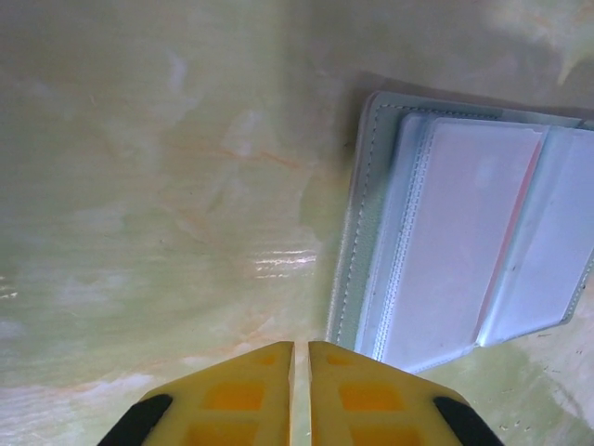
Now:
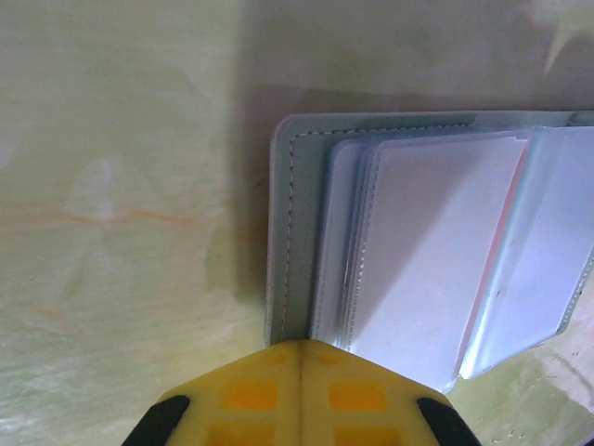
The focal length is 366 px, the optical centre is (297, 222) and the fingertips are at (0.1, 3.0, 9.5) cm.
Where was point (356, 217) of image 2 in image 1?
[414, 175]
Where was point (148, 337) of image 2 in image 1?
[252, 256]
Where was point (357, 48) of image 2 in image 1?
[424, 52]
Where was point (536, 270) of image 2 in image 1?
[547, 254]
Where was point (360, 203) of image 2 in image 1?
[417, 163]
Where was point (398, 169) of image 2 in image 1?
[447, 141]
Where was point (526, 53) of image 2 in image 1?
[545, 69]
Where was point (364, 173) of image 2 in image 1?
[422, 140]
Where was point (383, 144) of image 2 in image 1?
[438, 119]
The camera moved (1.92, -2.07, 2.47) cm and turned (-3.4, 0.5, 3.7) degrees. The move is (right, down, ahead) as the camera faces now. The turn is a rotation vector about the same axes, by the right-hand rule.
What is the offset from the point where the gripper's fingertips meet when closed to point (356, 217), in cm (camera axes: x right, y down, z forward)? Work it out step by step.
Same point in image 1: (414, 175)
Lens distortion: small
With the camera's turn undone = (414, 175) rotated by (3.4, -0.5, -3.7) degrees = (408, 145)
Parallax in y = 145 - 217 = -72 px
Pixels from centre = 145 - 222 = -77 px
Depth = (focal length * move down - pixels from centre * move ahead) / parallax = (366 * (-2.07) - (-77) * 2.47) / (-72) = (-757.62 - (-190.19)) / (-72) = -567.43 / (-72) = 7.9 cm
Right of the camera = (x - centre x) * depth / focal length = (356 - 297) * 7.9 / 366 = 1.3 cm
Down from the camera = (y - centre y) * depth / focal length = (217 - 222) * 7.9 / 366 = -0.1 cm
Offset = (right, down, depth) - fingertips = (1.3, -0.1, 7.9) - (0.1, 3.0, 9.5) = (1.2, -3.1, -1.6) cm
Between the fingers? no
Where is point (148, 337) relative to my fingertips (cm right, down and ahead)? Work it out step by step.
Same point in image 1: (252, 256)
Lens distortion: small
With the camera's turn undone = (252, 256) rotated by (3.4, -0.5, -3.7) degrees = (251, 237)
Parallax in x = 251 - 148 = 103 px
Pixels from centre = 251 - 297 = -46 px
Depth = (focal length * move right - pixels from centre * move ahead) / parallax = (366 * 1.92 - (-46) * 2.47) / 103 = (702.72 - (-113.62)) / 103 = 816.34 / 103 = 7.9 cm
Right of the camera = (x - centre x) * depth / focal length = (148 - 297) * 7.9 / 366 = -3.2 cm
Down from the camera = (y - centre y) * depth / focal length = (337 - 222) * 7.9 / 366 = 2.5 cm
Offset = (right, down, depth) - fingertips = (-3.2, 2.5, 7.9) - (0.1, 3.0, 9.5) = (-3.3, -0.5, -1.6) cm
Between the fingers? maybe
